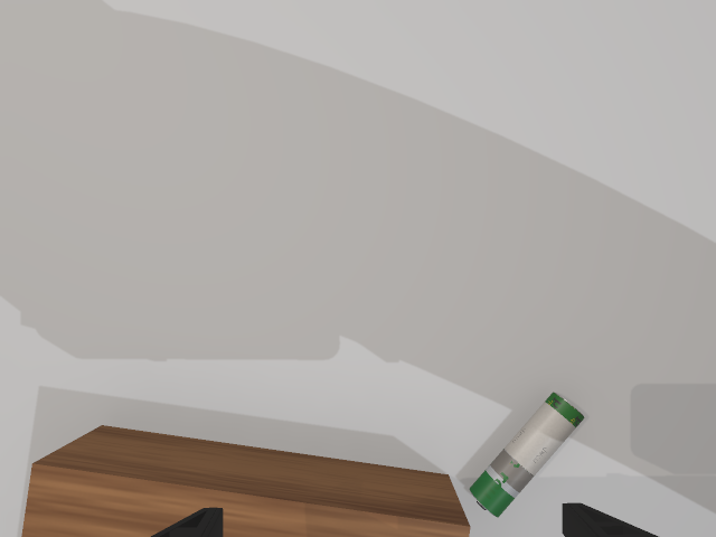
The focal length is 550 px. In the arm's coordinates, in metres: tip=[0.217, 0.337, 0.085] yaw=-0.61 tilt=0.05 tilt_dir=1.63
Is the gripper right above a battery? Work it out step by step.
Battery: pixel (526, 454)
Going straight down, the gripper lands at: (382, 426)
Offset right in the image ≈ 0.053 m
Offset up in the image ≈ -0.007 m
Image right, in the arm's axes = (cos(yaw), sin(yaw)) = (cos(-0.61), sin(-0.61)) = (0.820, -0.573)
Image up, in the arm's axes = (-sin(yaw), cos(yaw)) = (0.573, 0.820)
Move = offset right · image right + offset up · image up = 0.053 · (0.820, -0.573) + (-0.007) · (0.573, 0.820) = (0.039, -0.036) m
Goal = tip + move = (0.217, 0.337) + (0.039, -0.036) = (0.256, 0.301) m
Distance to move = √(0.039² + (-0.036)²) = 0.053 m
Lined up (within 0.02 m)? 0.053 ≥ 0.02, so no
